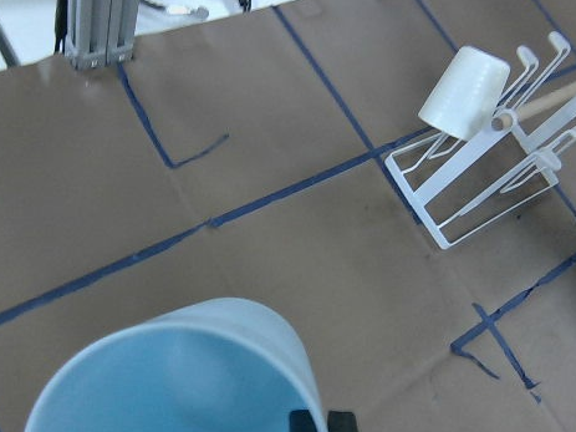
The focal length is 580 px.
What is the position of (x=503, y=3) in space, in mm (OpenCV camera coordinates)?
(388, -384, 1051)

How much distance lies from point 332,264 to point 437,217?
0.17m

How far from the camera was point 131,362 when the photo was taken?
0.638 ft

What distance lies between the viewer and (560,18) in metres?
1.09

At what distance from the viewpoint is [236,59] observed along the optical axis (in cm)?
76.5

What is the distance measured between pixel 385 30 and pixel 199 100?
0.35 m

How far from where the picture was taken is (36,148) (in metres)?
0.60

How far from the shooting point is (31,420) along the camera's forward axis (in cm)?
15.5

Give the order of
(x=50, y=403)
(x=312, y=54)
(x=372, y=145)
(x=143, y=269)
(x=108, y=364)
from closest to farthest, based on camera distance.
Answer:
1. (x=50, y=403)
2. (x=108, y=364)
3. (x=143, y=269)
4. (x=372, y=145)
5. (x=312, y=54)

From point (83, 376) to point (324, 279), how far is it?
472mm

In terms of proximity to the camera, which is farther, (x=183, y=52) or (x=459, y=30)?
(x=459, y=30)

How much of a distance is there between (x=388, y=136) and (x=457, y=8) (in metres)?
0.36

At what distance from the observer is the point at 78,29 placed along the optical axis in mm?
518

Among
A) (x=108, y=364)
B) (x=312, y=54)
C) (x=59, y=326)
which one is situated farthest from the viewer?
(x=312, y=54)

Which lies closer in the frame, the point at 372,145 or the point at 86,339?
the point at 86,339

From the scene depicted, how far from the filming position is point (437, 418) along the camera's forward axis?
1.940 feet

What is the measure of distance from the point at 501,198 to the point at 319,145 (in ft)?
0.88

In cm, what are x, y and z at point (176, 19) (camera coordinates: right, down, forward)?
(-16.8, -29.4, 87.2)

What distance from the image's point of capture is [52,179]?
590 millimetres

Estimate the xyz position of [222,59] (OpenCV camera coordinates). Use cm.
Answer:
(-8.6, -20.4, 75.7)

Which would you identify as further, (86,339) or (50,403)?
(86,339)

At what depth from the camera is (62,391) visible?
0.17 m

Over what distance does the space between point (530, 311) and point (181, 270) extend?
1.408ft
